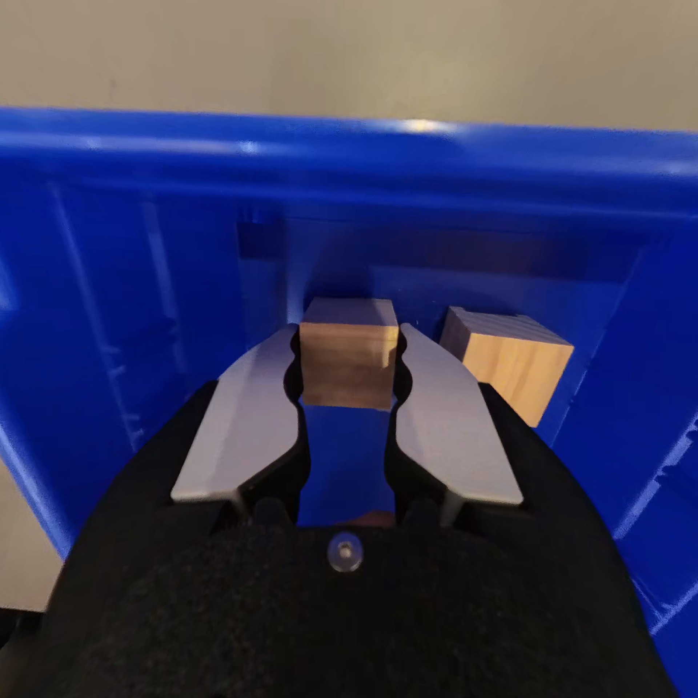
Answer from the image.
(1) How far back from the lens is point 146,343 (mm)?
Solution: Depth: 95 mm.
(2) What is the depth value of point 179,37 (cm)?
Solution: Maybe 11.2 cm.
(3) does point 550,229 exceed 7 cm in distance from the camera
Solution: Yes
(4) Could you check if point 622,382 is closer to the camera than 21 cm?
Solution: Yes
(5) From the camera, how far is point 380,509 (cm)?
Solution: It's about 21.5 cm away.
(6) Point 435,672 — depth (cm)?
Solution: I'd estimate 3.8 cm.
